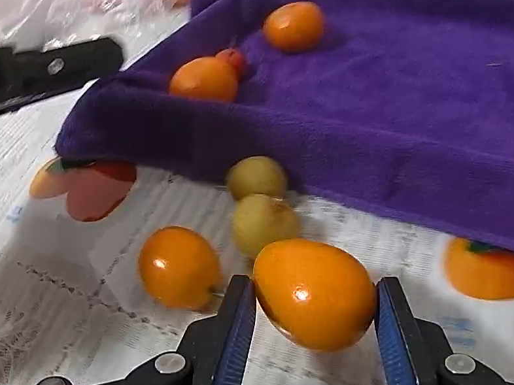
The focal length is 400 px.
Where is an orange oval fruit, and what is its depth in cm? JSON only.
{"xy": [314, 293], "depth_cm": 11.0}
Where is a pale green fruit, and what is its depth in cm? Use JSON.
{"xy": [256, 177], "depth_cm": 17.1}
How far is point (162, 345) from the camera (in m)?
0.140
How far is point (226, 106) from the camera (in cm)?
18.2
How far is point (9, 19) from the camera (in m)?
0.427
